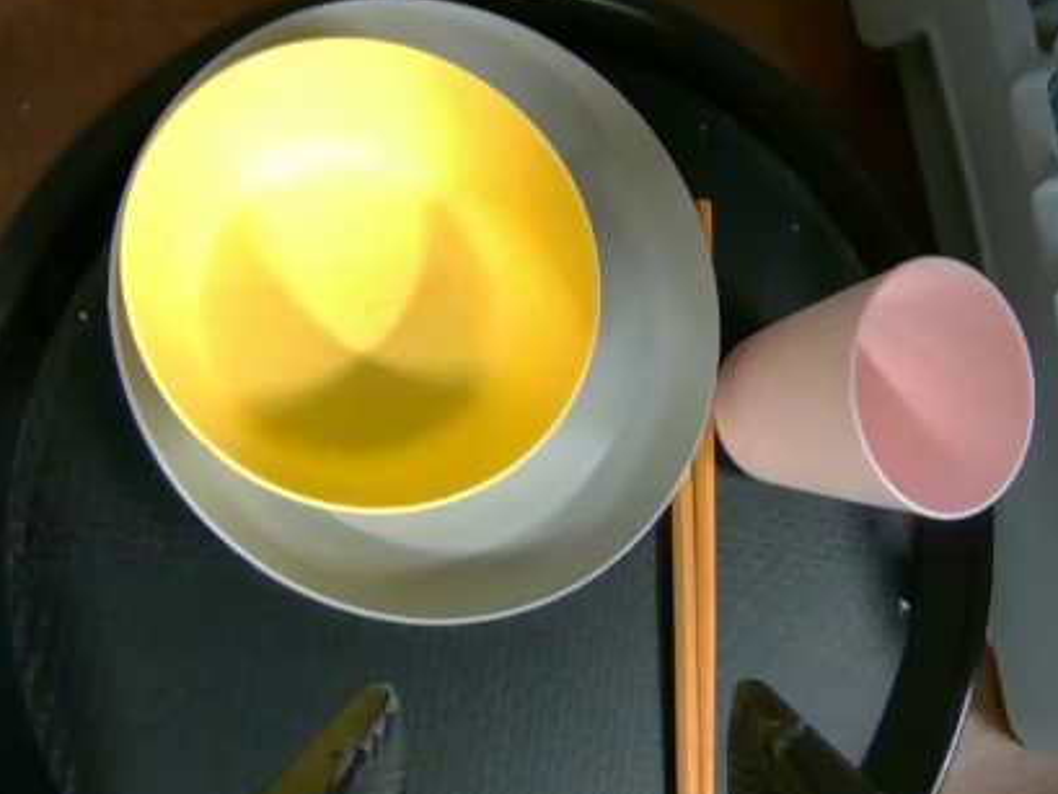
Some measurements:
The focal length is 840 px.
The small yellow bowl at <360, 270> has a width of 5 inches.
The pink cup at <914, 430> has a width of 4 inches.
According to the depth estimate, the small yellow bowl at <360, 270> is 10 inches from the camera.
